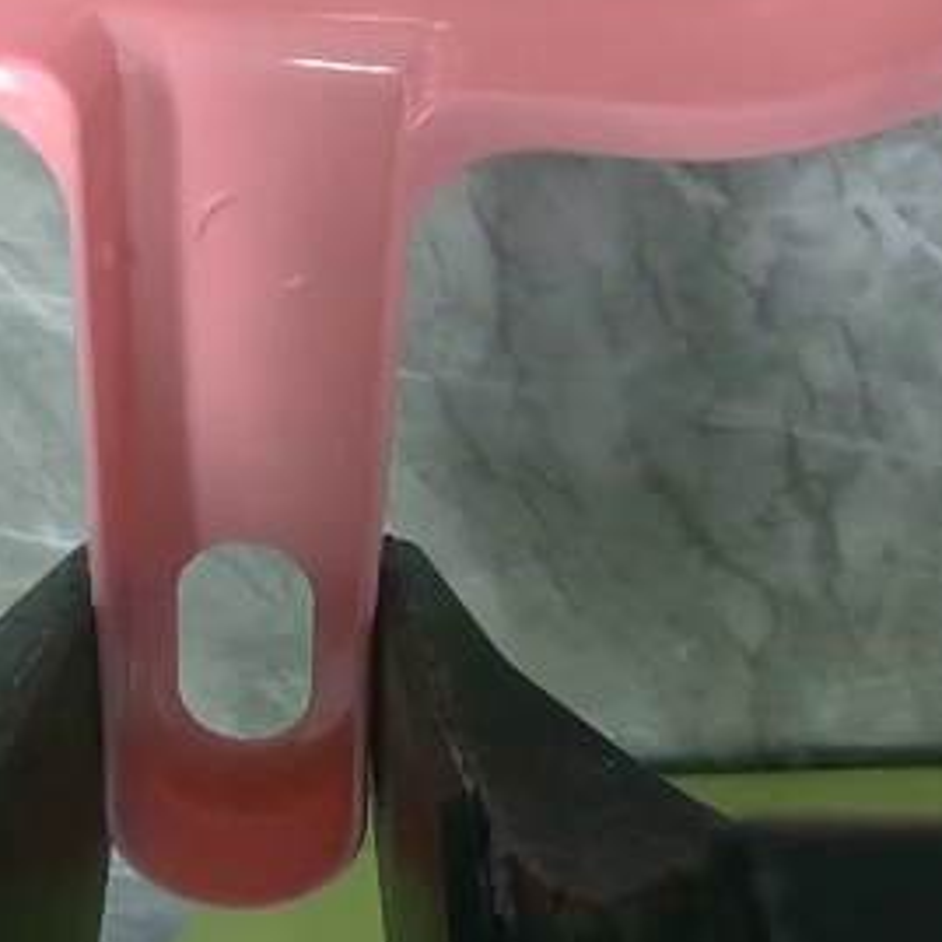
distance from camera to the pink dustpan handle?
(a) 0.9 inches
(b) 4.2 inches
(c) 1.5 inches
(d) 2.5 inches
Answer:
(b)
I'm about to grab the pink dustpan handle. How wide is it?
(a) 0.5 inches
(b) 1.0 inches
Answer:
(b)
